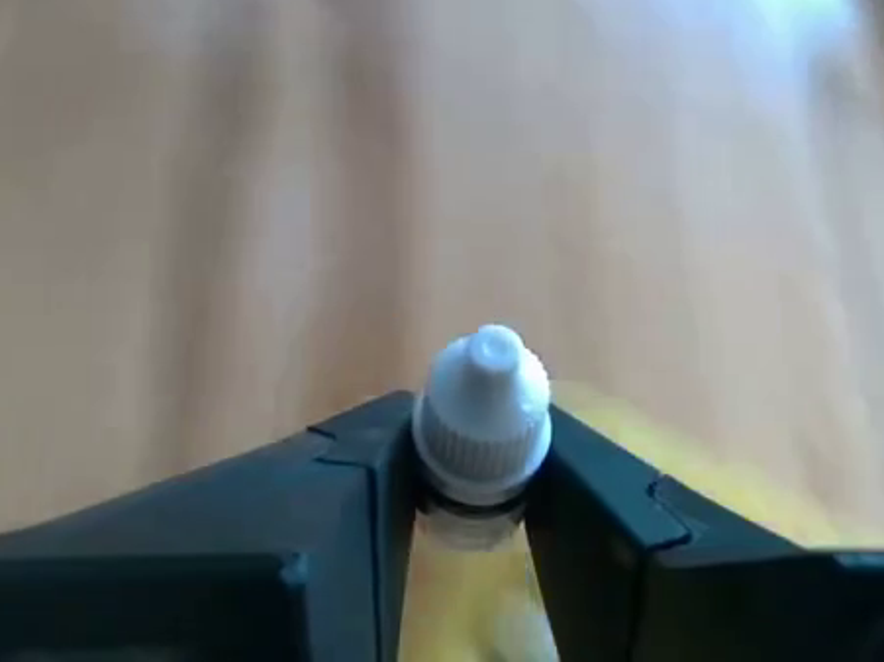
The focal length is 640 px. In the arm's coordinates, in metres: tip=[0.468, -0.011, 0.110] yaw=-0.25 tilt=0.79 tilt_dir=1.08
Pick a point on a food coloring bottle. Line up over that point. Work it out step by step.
Food coloring bottle: at (487, 412)
Spot straight below the gripper: (473, 419)
Offset right in the picture ≈ -0.008 m (as if seen from straight overhead; perspective puts the point's pixel right of the landing spot)
Offset up in the picture ≈ -0.005 m
Picture right, in the arm's axes = (cos(yaw), sin(yaw)) = (cos(-0.25), sin(-0.25)) = (0.969, -0.247)
Picture up, in the arm's axes = (-sin(yaw), cos(yaw)) = (0.247, 0.969)
Move = offset right × picture right + offset up × picture up = -0.008 × (0.969, -0.247) + (-0.005) × (0.247, 0.969) = (-0.009, -0.003) m
Goal = tip + move = (0.468, -0.011) + (-0.009, -0.003) = (0.459, -0.014) m
Length of the move = √((-0.009)² + (-0.003)²) = 0.009 m
Lined up before moving (within 0.02 m)? 0.009 < 0.02, so yes
